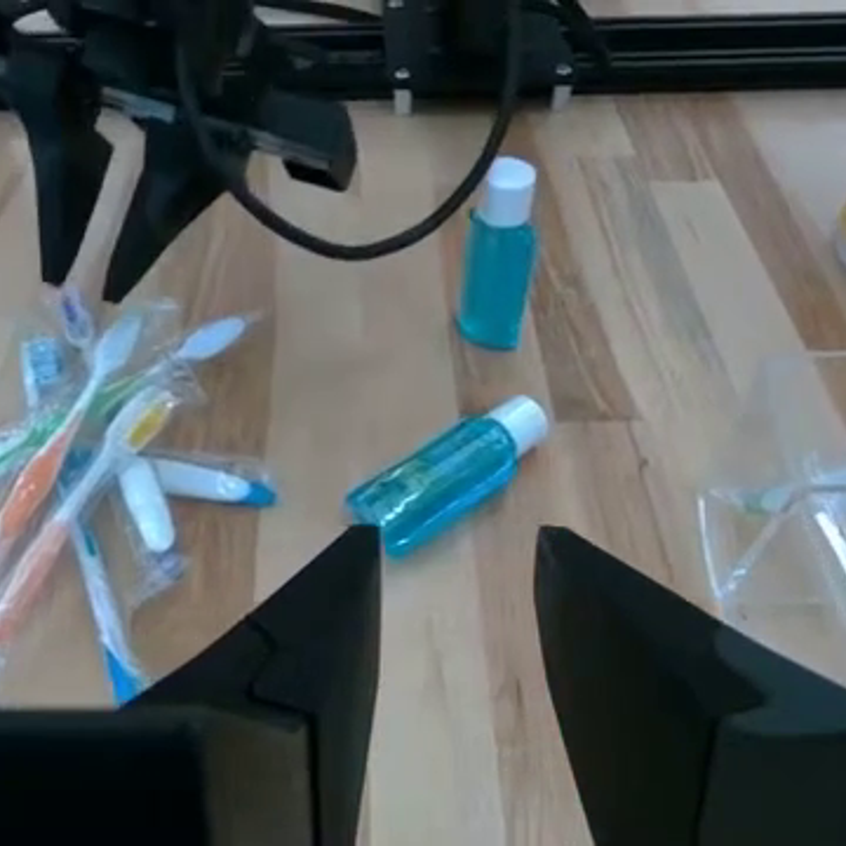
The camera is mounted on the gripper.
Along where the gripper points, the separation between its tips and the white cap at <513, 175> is 23.5 cm.
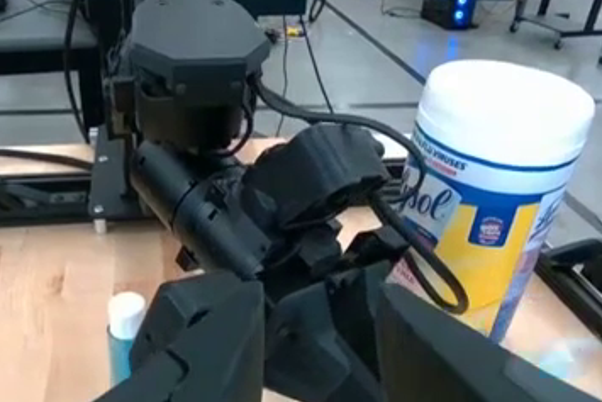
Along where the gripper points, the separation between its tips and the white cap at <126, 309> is 19.6 cm.
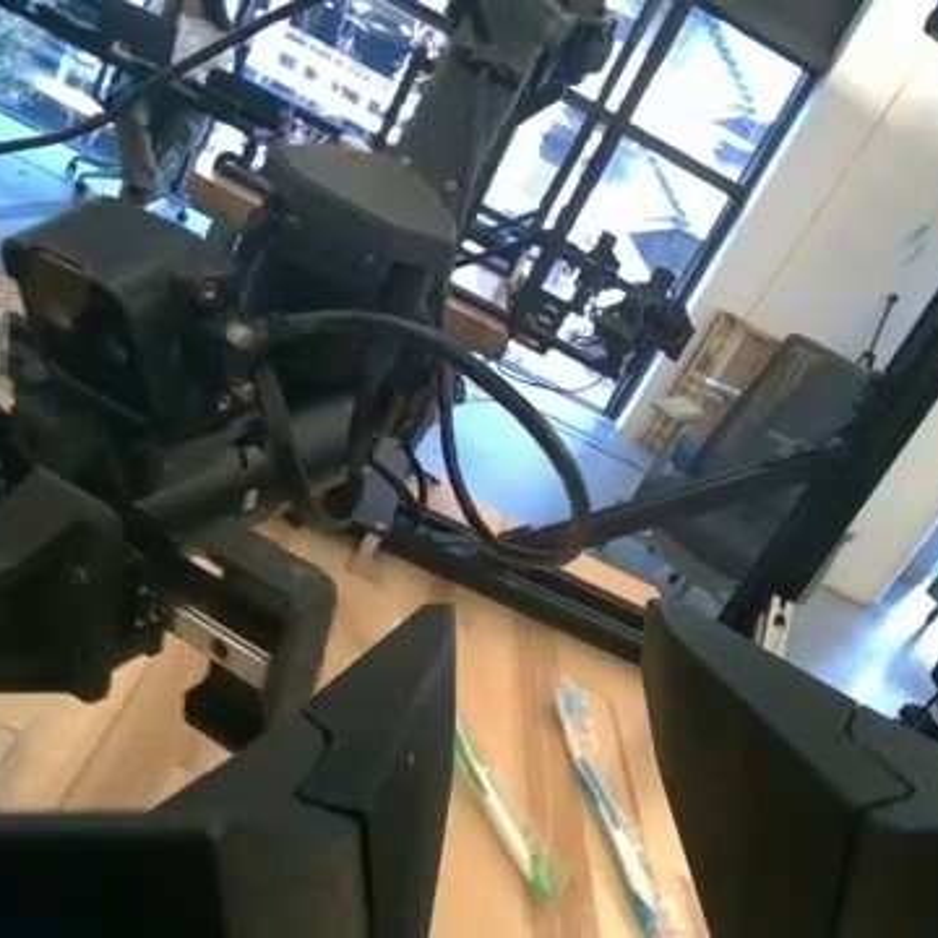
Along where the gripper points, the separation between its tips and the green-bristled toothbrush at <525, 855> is 24.4 cm.
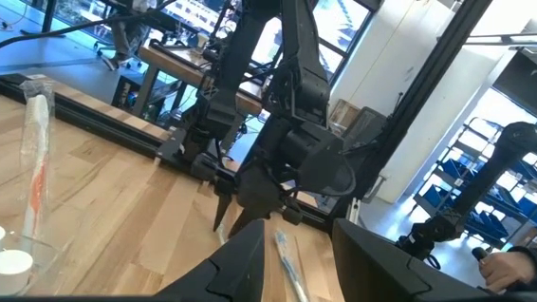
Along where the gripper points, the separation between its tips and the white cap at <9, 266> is 6.9 cm.
